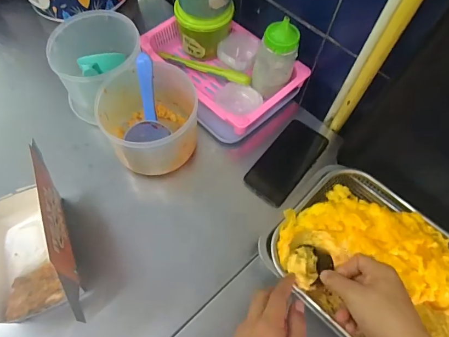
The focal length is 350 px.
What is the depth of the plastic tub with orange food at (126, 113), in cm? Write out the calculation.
Endpoints: (154, 61), (154, 176)
Physical size ≈ 20.4 cm
Size in the image = 176 - 61 = 115 px
Distance from the camera = focal length × physical size / size in the image = 350 × 20.4 / 115 = 62.1 cm
